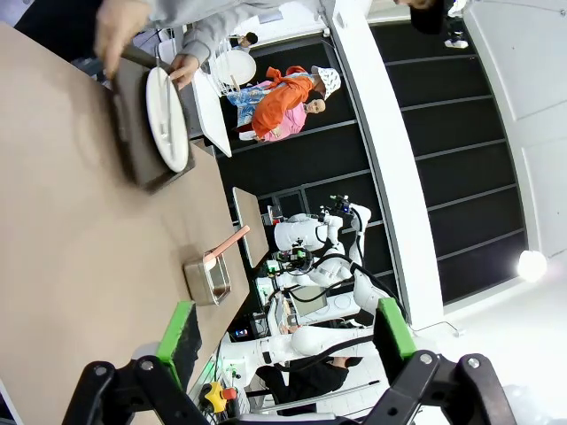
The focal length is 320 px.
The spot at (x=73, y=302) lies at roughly 0.32 meters from the camera.
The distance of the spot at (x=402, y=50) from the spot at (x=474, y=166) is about 2.19 meters.
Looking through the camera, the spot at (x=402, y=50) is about 4.45 meters away.
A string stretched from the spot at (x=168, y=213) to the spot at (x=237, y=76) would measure 1.23 meters.
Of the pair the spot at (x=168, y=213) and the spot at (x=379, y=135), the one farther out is the spot at (x=379, y=135).
